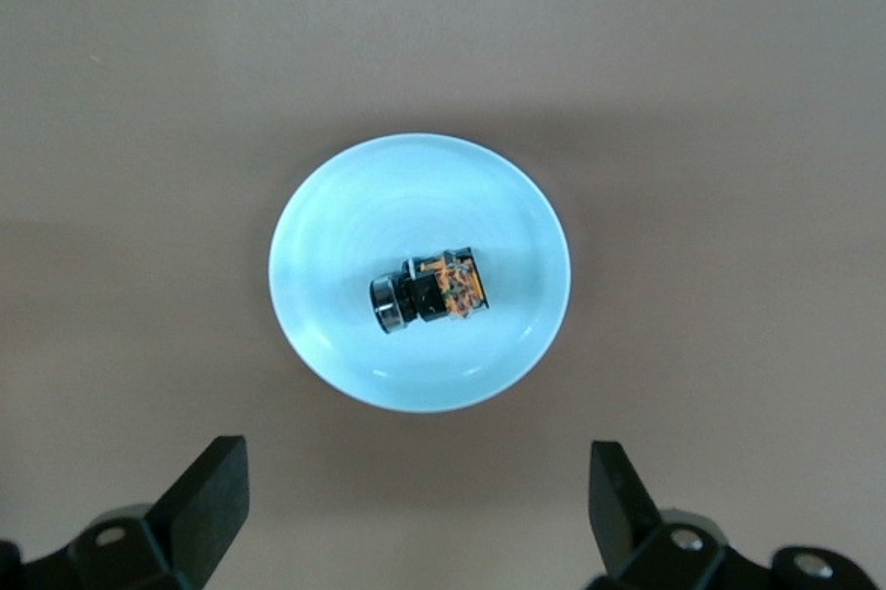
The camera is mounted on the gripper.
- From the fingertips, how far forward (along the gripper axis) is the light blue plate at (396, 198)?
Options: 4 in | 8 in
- 8 in
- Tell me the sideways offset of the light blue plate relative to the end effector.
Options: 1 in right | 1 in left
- 1 in left
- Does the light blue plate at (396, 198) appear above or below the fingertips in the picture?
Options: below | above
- above
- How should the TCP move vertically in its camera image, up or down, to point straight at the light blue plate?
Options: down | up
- up
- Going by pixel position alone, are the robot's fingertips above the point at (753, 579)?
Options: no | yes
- yes
